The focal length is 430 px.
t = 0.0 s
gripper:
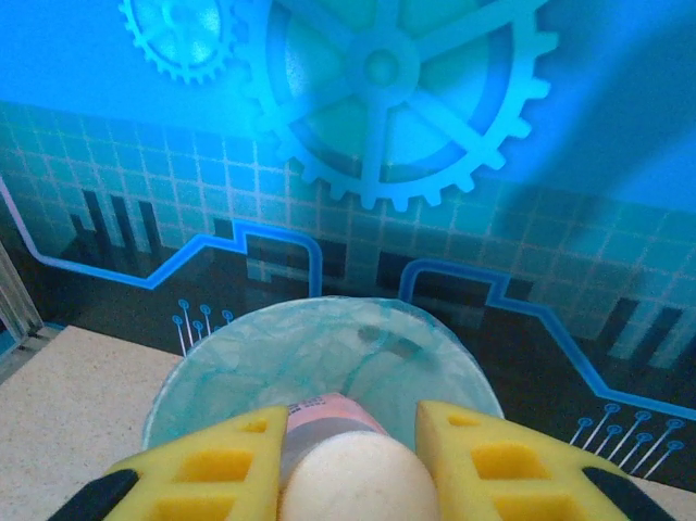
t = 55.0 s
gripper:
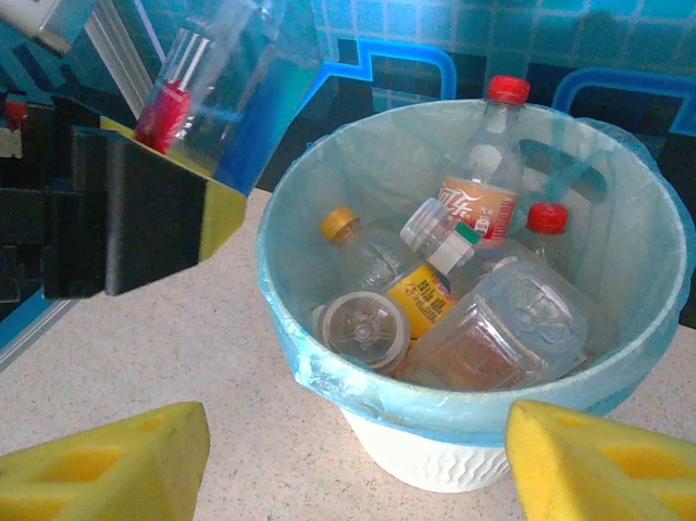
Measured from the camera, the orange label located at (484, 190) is thirty-three centimetres away.
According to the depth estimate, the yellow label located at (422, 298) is thirty-one centimetres from the camera.
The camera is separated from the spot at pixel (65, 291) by fifteen centimetres.
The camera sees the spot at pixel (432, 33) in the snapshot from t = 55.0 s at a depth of forty-three centimetres.
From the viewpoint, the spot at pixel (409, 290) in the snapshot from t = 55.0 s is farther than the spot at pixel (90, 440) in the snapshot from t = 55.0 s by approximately twenty-four centimetres.
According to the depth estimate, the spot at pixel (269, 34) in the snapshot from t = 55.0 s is eighteen centimetres from the camera.
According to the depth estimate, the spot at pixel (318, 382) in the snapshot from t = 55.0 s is twenty-four centimetres from the camera.
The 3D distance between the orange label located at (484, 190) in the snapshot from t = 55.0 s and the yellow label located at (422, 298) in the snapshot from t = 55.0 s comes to ten centimetres.
